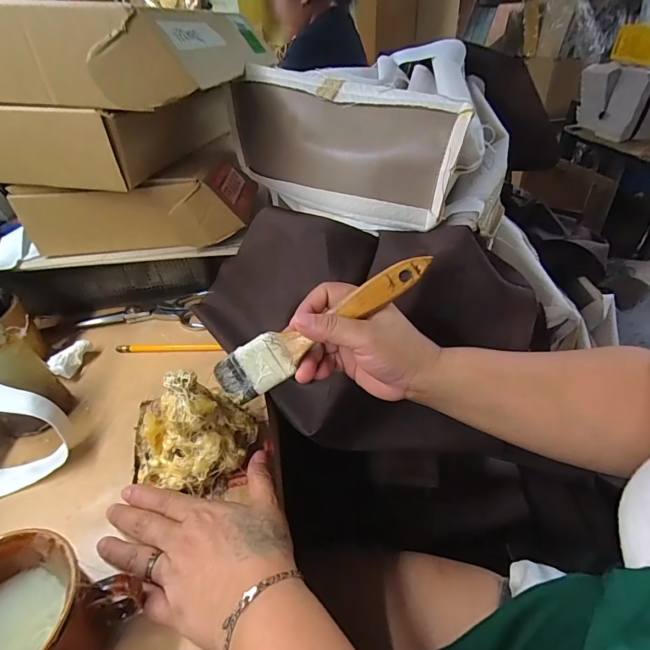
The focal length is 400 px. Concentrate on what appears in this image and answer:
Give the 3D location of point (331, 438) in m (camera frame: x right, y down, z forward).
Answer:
(0.007, 0.111, 0.391)

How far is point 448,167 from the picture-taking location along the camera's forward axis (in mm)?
325

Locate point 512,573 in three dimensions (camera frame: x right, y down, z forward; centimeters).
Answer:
(16.8, 22.3, 35.7)

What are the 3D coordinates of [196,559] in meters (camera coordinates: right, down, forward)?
(-0.080, 0.147, 0.251)

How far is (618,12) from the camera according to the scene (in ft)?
5.313

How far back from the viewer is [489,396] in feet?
0.932

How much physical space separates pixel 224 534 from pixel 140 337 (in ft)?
1.002

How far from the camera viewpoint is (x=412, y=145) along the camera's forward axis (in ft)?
1.123

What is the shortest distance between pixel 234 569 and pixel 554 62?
2176mm

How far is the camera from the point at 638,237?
211.5 centimetres

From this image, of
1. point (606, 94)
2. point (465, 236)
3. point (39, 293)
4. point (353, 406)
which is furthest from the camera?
point (606, 94)

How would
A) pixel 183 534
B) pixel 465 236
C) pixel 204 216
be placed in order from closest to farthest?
1. pixel 183 534
2. pixel 465 236
3. pixel 204 216

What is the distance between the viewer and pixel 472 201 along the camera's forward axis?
1.229ft

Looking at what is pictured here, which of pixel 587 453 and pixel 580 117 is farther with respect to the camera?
pixel 580 117

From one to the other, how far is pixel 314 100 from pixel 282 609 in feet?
1.310

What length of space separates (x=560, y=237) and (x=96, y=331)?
2.228ft

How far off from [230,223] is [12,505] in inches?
12.49

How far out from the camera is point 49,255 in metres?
0.455

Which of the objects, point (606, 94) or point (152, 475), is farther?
point (606, 94)

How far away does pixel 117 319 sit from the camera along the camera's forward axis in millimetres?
507

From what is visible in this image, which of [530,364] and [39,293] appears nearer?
[530,364]

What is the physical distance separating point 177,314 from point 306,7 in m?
1.089

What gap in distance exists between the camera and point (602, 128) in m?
1.502
